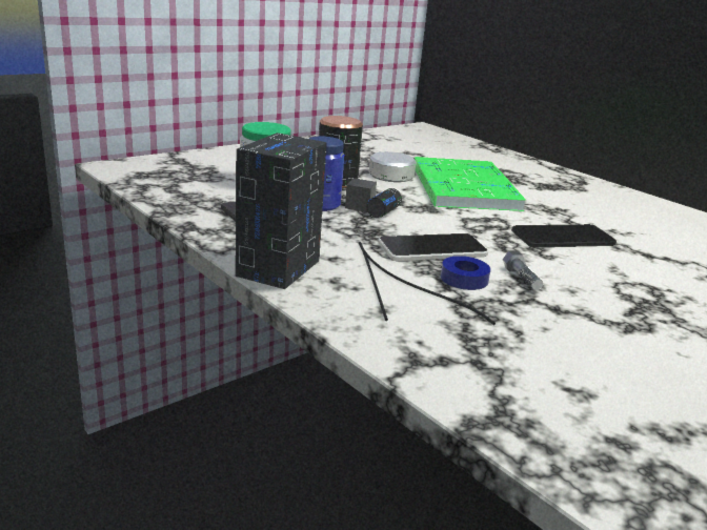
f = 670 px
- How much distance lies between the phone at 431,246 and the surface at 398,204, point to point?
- About 15.8 cm.
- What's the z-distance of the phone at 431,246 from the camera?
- About 93.6 cm.
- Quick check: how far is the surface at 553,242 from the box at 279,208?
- About 44.3 cm.
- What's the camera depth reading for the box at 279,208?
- About 76.3 cm.
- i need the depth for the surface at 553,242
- About 98.8 cm.
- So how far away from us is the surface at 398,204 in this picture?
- About 107.2 cm.
